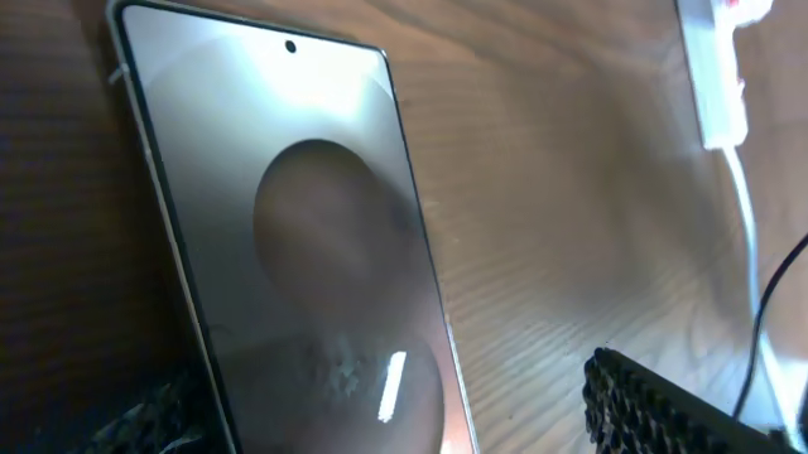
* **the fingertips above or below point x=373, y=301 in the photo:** below
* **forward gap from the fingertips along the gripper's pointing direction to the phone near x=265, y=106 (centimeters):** 4
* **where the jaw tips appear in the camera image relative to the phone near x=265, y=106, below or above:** below
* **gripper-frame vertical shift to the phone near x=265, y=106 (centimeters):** up: 5
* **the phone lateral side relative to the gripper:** left
